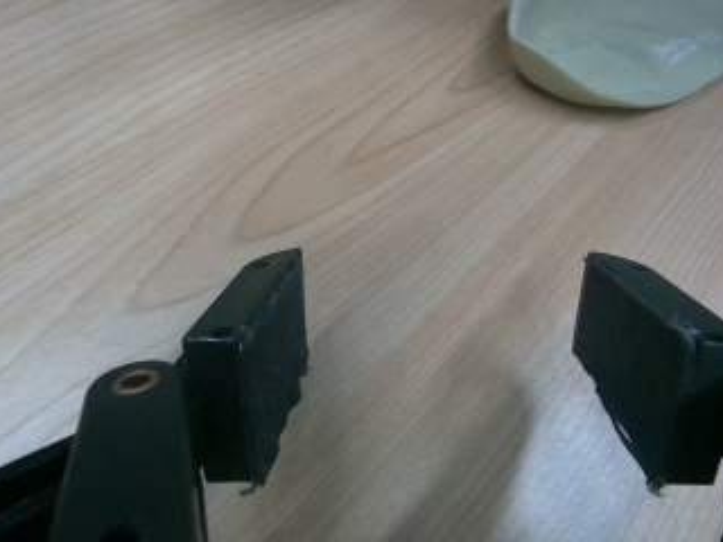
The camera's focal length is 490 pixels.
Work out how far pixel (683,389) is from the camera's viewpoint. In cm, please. Approx. 6.4 centimetres
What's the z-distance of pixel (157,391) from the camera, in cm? Approx. 6.5 centimetres
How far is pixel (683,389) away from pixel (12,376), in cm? Approx. 11.9 centimetres
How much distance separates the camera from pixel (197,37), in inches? Approx. 6.3 inches
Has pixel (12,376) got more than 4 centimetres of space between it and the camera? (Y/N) Y
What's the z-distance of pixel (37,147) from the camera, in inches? Approx. 5.2 inches
